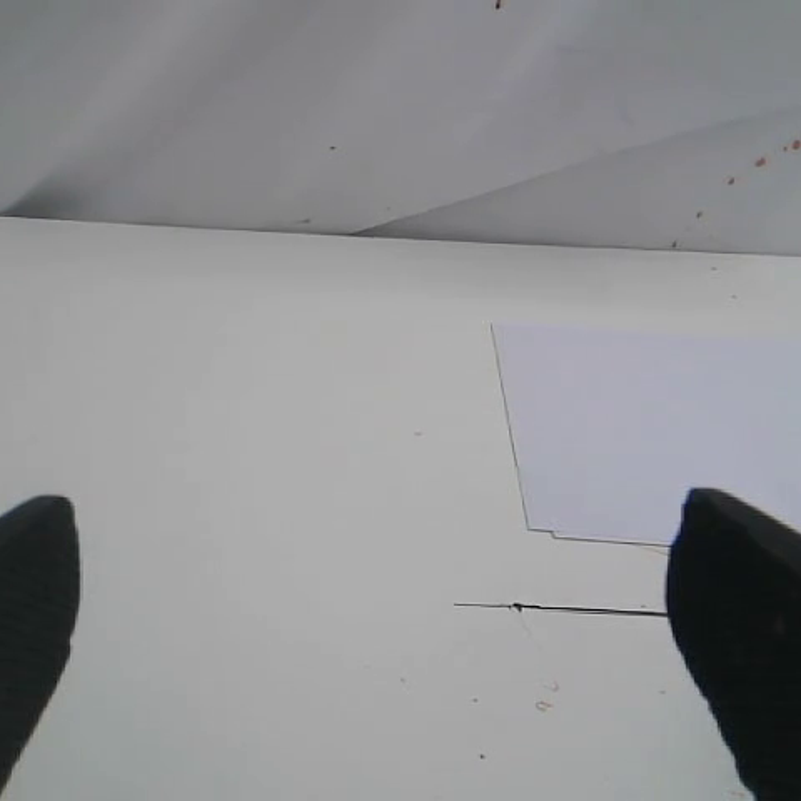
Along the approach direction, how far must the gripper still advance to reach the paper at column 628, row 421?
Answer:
Approximately 0.345 meters
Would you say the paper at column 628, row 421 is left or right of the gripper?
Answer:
Right
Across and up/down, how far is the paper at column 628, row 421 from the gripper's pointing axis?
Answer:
0.151 meters to the right, then 0.132 meters down
